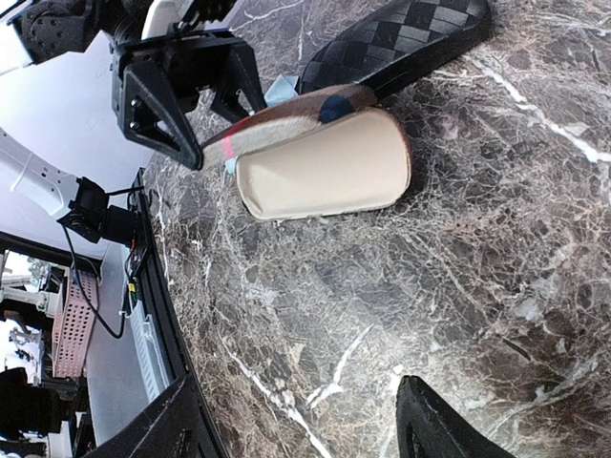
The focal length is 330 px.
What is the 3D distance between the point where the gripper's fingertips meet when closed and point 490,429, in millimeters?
103

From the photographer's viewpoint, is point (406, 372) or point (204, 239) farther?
point (204, 239)

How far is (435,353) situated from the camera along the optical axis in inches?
5.90

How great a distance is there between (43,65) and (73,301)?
528 mm

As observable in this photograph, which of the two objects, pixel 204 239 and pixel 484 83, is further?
pixel 204 239

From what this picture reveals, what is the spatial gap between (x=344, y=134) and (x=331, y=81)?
0.172 feet

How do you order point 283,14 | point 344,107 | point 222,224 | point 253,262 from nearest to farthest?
point 344,107 → point 253,262 → point 222,224 → point 283,14

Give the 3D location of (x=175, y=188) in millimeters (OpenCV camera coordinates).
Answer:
(-185, -63, 475)

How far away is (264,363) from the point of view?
9.28 inches

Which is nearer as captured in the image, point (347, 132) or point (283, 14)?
point (347, 132)

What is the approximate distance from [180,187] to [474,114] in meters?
0.398

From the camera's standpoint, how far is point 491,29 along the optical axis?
16.6cm

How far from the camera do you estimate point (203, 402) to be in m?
0.279

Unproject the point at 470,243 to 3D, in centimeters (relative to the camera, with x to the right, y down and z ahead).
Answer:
(9.0, 0.7, 15.3)

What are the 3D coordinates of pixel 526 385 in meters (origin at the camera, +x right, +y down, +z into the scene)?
(0.105, 0.071, 0.112)

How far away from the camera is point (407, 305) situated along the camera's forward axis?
0.170m

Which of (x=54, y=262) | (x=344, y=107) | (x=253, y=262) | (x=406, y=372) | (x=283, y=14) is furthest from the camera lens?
(x=54, y=262)

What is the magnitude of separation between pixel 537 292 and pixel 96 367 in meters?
0.786

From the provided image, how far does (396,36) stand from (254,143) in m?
0.122

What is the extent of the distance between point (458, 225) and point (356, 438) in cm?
13.5

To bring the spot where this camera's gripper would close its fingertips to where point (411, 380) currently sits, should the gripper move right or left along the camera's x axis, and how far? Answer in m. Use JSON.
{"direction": "right", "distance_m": 0.035}

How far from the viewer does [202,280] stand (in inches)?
13.23

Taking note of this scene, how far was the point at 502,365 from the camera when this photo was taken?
0.123 meters

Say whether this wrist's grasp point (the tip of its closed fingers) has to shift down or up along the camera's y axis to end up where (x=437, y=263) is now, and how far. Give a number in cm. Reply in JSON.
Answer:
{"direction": "up", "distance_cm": 3.4}

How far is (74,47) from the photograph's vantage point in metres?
0.209

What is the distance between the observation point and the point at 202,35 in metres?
0.216

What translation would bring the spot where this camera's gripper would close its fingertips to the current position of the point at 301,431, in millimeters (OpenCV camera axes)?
(3, 84, 99)
